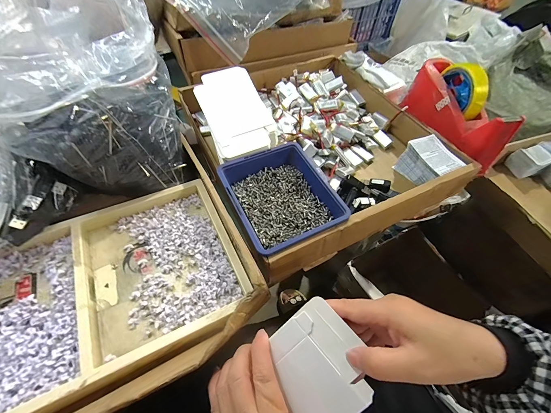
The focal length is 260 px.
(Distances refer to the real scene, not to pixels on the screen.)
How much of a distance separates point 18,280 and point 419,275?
0.971m

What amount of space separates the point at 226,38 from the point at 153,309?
0.426 m

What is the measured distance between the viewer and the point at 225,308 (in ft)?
0.889

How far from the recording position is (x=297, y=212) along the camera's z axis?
13.42 inches

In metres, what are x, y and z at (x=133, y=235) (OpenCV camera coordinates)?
(-0.182, 0.037, 0.337)

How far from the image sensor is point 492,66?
1074 mm

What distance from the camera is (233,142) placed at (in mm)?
364

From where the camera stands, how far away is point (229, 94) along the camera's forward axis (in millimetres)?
413

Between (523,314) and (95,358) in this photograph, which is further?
(523,314)

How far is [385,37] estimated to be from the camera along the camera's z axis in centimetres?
158.6

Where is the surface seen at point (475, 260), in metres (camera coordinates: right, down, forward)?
(0.601, 0.164, 0.790)

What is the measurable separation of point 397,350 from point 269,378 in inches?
4.13

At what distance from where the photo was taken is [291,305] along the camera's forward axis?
966 millimetres

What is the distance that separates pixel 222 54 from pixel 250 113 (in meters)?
0.152

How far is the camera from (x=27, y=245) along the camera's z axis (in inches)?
12.42

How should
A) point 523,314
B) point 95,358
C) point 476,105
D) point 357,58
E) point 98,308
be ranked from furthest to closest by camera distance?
point 523,314, point 357,58, point 476,105, point 98,308, point 95,358

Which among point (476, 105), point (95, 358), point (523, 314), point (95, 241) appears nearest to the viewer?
point (95, 358)

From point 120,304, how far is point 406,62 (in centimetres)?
133.9

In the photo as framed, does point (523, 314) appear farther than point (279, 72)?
Yes

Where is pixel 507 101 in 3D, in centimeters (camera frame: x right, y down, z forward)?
(89.2, -40.6, 100.8)

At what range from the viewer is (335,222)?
1.013 feet

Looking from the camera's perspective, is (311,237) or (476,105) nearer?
(311,237)

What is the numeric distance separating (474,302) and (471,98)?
0.590 m
